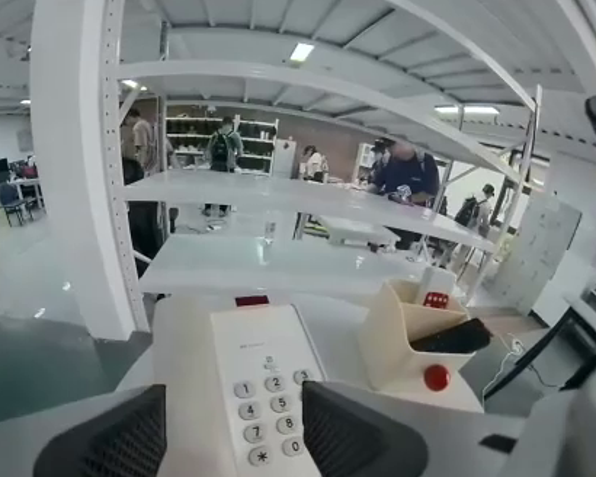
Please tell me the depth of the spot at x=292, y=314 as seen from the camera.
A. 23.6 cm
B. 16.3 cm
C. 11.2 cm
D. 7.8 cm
A. 23.6 cm
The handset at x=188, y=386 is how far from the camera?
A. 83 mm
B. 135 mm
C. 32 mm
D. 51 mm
B. 135 mm
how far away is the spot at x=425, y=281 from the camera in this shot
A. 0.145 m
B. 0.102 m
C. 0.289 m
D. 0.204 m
C. 0.289 m
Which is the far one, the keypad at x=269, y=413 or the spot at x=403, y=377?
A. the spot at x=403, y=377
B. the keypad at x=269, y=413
A. the spot at x=403, y=377
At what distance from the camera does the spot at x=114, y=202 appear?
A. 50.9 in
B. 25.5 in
B. 25.5 in
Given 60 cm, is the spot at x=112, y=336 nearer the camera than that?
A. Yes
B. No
B. No
